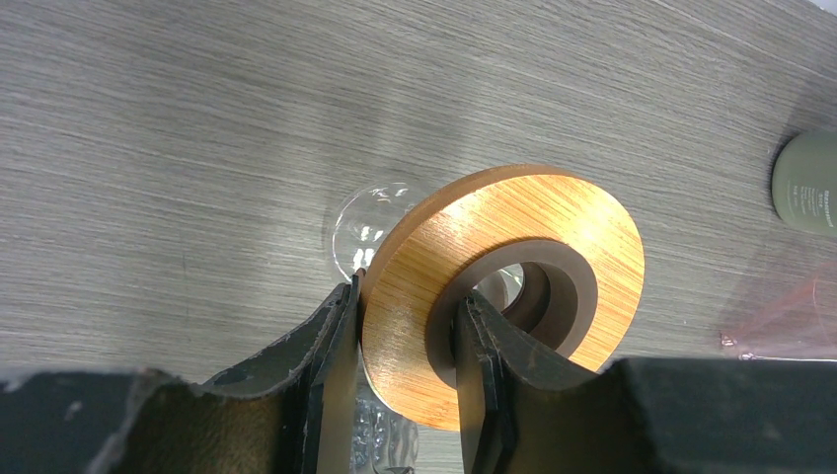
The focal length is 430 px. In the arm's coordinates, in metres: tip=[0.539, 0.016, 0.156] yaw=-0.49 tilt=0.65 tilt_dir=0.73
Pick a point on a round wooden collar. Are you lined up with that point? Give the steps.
Round wooden collar: at (553, 211)
Going straight down, the gripper lands at: (409, 290)
Gap right in the picture ≈ 0.037 m
Gap up in the picture ≈ 0.032 m
Picture right, in the arm's axes = (cos(yaw), sin(yaw)) = (cos(-0.49), sin(-0.49)) = (0.882, -0.471)
Picture up, in the arm's axes = (-sin(yaw), cos(yaw)) = (0.471, 0.882)
Move = gap right × picture right + gap up × picture up = 0.037 × (0.882, -0.471) + 0.032 × (0.471, 0.882) = (0.048, 0.011) m
Goal = tip + move = (0.539, 0.016) + (0.048, 0.011) = (0.587, 0.027) m
Length of the move = √(0.048² + 0.011²) = 0.049 m
Lined up (within 0.02 m)? 0.049 ≥ 0.02, so no
